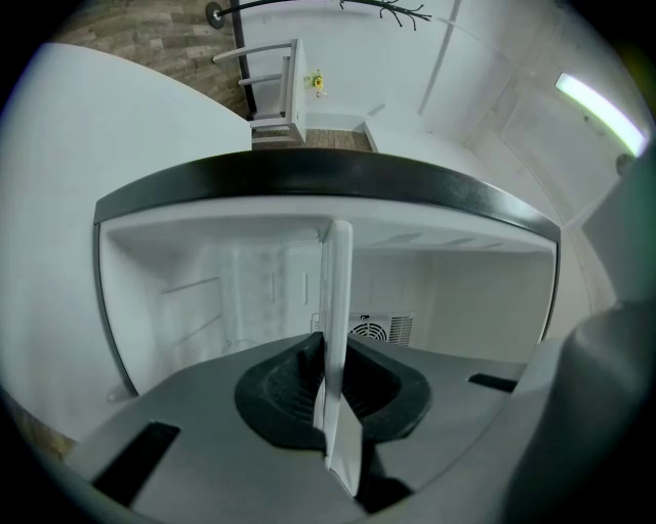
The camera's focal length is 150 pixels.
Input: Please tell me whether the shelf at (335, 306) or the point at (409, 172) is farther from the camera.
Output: the shelf at (335, 306)
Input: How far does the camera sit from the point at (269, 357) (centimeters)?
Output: 7.0 cm
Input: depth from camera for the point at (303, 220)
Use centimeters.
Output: 7.9 cm
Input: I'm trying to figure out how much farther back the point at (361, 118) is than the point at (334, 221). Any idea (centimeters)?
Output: 137.4 cm
